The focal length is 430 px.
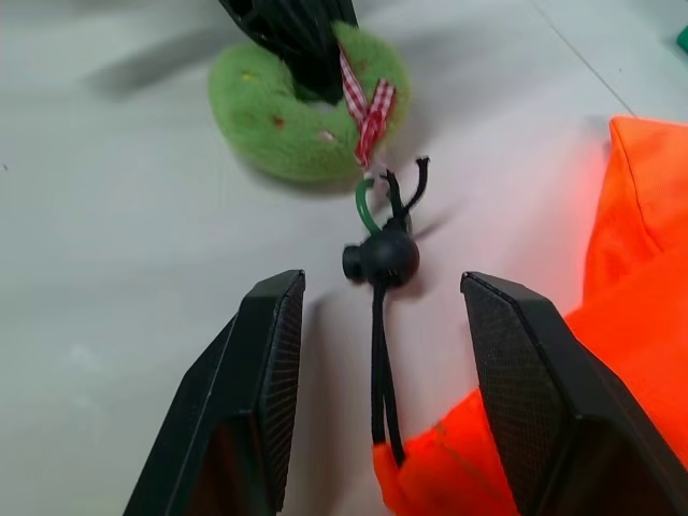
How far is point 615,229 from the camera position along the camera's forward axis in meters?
0.145

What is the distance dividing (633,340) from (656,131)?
10.7cm

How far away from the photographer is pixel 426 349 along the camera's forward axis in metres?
0.115

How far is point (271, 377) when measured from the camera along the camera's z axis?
2.60 inches

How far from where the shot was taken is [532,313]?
0.244 feet

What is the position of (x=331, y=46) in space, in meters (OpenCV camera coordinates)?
(-0.003, -0.068, 0.137)

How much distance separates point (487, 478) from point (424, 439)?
1.6 cm

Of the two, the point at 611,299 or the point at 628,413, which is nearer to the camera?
the point at 628,413

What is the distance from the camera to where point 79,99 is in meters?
0.134

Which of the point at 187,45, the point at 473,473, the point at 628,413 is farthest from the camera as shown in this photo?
the point at 187,45

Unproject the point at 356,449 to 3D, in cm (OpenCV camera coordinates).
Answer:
(0.4, 4.4, 9.6)

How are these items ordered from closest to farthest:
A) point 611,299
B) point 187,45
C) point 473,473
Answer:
point 473,473
point 611,299
point 187,45

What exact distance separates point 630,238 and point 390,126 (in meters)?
0.089

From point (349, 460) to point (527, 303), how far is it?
52 millimetres

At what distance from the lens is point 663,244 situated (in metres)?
0.136

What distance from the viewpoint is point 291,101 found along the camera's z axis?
129 millimetres

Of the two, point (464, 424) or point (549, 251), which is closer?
point (464, 424)

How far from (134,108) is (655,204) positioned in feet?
0.584

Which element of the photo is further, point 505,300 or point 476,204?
point 476,204

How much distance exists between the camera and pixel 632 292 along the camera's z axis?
11.7cm

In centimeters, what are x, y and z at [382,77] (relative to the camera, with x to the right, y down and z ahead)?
(1.4, -5.7, 13.6)

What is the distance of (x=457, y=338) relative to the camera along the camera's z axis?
0.394ft

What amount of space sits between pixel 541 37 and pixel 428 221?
0.156m
